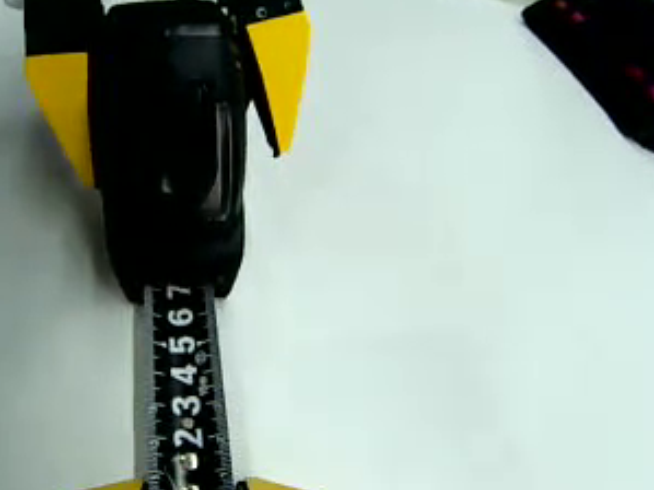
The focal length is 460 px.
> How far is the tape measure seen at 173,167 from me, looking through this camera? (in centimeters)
The tape measure seen at 173,167 sits about 12.8 centimeters away.
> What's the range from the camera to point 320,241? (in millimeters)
Roughly 182 millimeters.
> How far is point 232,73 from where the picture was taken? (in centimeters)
It's about 13.0 centimeters away.
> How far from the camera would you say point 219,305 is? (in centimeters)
Estimated at 15.6 centimeters.
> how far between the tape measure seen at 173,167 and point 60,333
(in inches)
I get 2.7 inches.
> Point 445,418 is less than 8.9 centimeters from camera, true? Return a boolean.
false
